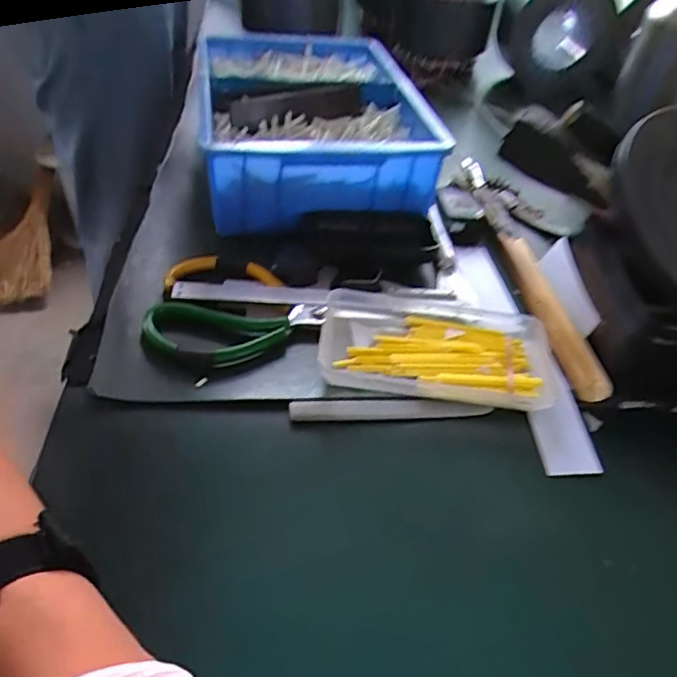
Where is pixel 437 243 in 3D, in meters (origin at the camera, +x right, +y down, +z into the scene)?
(0.083, -0.080, 0.465)

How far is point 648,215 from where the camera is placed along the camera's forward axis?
1.210 ft

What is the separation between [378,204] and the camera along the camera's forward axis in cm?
49.3

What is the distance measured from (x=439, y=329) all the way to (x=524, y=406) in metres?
0.081

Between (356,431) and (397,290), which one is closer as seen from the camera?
(356,431)

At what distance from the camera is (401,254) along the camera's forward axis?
18.38 inches

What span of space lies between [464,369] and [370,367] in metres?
0.062

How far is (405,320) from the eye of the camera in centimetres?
40.3

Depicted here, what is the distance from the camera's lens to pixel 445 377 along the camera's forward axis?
36.6 cm

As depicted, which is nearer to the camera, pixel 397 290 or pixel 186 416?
pixel 186 416

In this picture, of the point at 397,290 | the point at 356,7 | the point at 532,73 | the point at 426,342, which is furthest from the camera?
the point at 356,7

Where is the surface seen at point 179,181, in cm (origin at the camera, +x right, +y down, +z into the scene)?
(-15.1, -14.9, 52.4)

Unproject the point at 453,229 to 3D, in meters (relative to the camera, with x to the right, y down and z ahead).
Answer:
(0.106, -0.100, 0.511)

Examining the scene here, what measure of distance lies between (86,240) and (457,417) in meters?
0.942

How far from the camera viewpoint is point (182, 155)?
52.7 cm

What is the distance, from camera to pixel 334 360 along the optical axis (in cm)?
36.5

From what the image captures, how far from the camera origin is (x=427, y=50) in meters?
0.881

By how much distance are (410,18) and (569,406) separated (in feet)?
2.542

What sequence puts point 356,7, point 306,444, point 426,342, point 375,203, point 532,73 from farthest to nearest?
point 356,7
point 532,73
point 375,203
point 426,342
point 306,444

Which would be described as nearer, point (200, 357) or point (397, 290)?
point (200, 357)

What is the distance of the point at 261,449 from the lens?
0.334 m

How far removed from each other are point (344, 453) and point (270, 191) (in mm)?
243

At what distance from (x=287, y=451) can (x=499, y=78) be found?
2.622 ft
